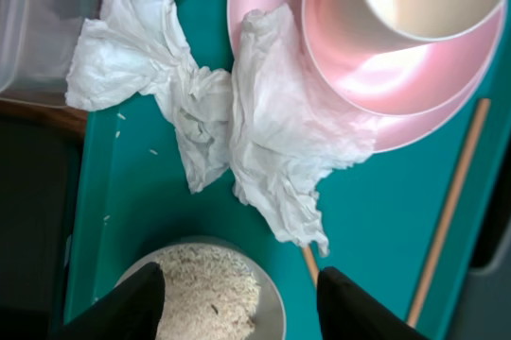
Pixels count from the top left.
<question>In this photo, would you say the rice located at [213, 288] is down or up from the cup?</question>
<answer>Down.</answer>
<question>To get to the cup in this view, which way must the rice slide, left or right?</question>
<answer>Right.</answer>
<question>Horizontal position check: is the teal tray located at [383, 196] right or left of the rice in the image?</question>
<answer>Right.</answer>
<question>Taking the rice as the starting point, is the teal tray located at [383, 196] up or down in the frame?</question>
<answer>Up.</answer>
<question>versus the teal tray located at [383, 196], is the cup farther or closer in camera depth?</question>
<answer>Closer.</answer>
<question>If a person carried the cup to the rice, would they be moving it farther from the camera or closer to the camera?</question>
<answer>Farther.</answer>
